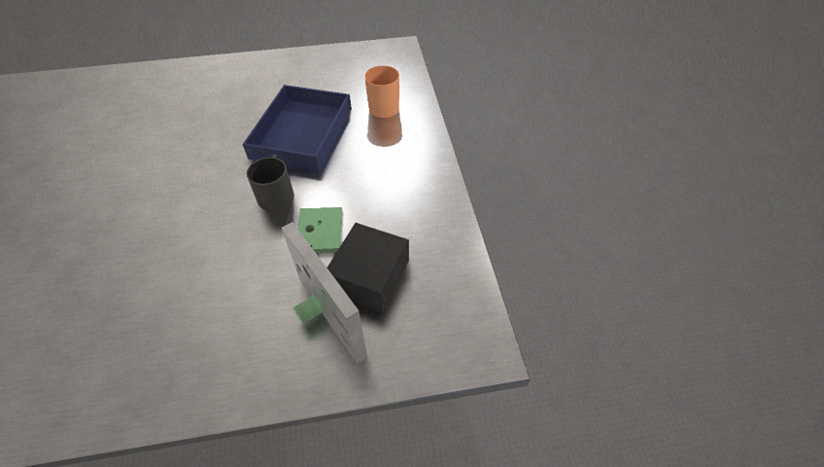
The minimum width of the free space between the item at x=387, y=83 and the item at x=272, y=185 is 0.293 meters.
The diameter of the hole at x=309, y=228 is 0.020 meters.
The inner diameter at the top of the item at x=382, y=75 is 0.084 meters.
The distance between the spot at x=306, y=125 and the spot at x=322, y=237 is 0.383 meters.
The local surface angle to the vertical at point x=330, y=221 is 90 degrees.
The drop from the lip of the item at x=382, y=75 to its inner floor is 0.097 meters.
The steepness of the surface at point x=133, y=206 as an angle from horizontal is 0 degrees.
